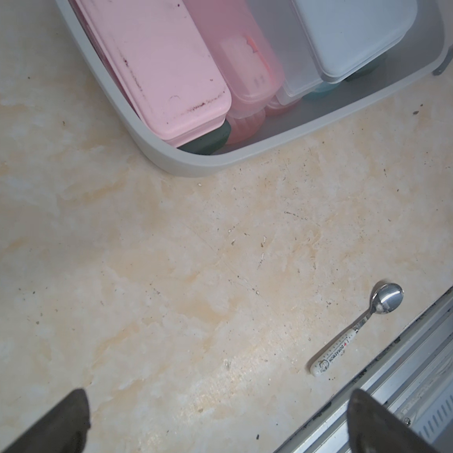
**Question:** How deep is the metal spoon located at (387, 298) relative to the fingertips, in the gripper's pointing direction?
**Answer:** To be level with the metal spoon located at (387, 298), the gripper must still advance 23.0cm.

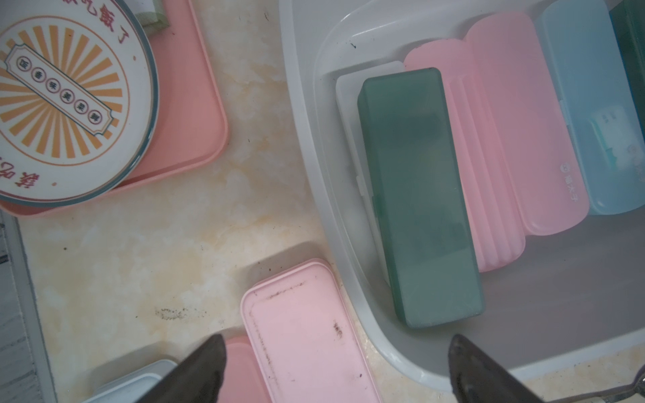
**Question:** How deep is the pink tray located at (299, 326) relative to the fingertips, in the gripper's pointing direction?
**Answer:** To be level with the pink tray located at (299, 326), the gripper must still advance 7.4cm.

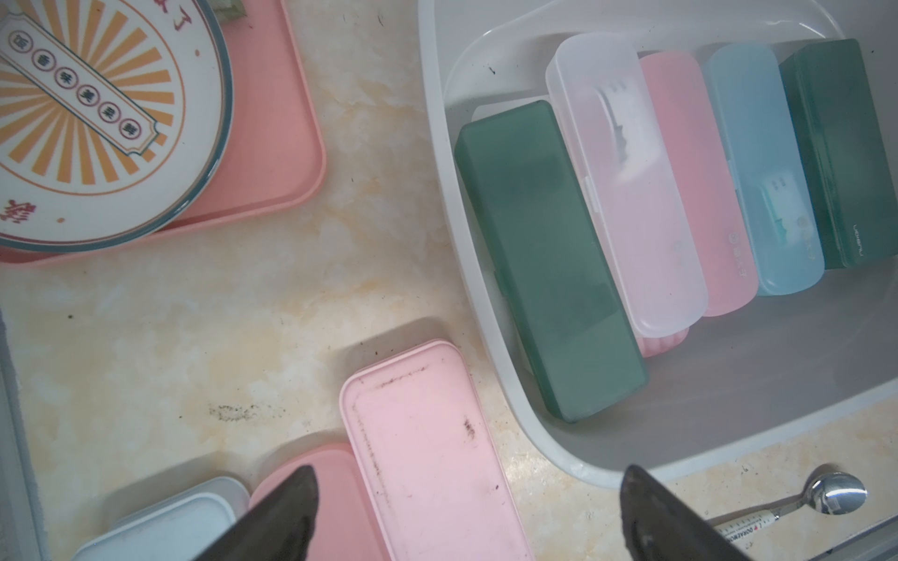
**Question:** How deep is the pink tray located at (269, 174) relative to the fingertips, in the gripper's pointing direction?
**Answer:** To be level with the pink tray located at (269, 174), the gripper must still advance 18.3cm.

